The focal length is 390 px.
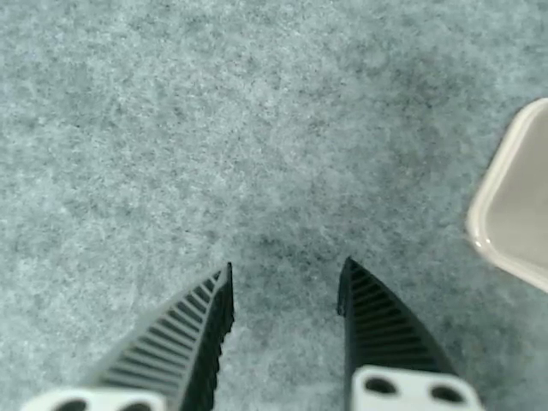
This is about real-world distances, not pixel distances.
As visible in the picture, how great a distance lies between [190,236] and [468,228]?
0.299 ft

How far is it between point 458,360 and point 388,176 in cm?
6.6

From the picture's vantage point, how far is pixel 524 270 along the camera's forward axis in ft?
0.416

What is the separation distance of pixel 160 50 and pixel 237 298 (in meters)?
0.082

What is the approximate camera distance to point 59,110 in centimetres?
12.2

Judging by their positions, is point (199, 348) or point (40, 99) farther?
point (40, 99)

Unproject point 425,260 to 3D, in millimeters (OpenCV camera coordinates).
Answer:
(52, 19, 129)

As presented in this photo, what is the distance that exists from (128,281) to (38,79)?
6.8cm

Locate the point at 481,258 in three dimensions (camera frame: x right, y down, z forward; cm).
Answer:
(7.1, 1.9, 13.0)

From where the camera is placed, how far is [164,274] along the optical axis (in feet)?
0.404

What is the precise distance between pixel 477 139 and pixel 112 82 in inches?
4.70

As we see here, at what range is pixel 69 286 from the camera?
12.1cm

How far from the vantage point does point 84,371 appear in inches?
4.77

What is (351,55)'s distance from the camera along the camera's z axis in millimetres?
127

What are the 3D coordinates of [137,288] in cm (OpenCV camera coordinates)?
(-4.0, 2.7, 12.3)

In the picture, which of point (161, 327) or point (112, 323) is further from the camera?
point (112, 323)

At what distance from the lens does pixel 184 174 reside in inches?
4.88

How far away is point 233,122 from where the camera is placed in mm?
125

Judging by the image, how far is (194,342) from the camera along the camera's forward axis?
0.088 m

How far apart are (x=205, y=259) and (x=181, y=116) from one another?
4.6 centimetres

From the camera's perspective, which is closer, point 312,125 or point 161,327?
point 161,327
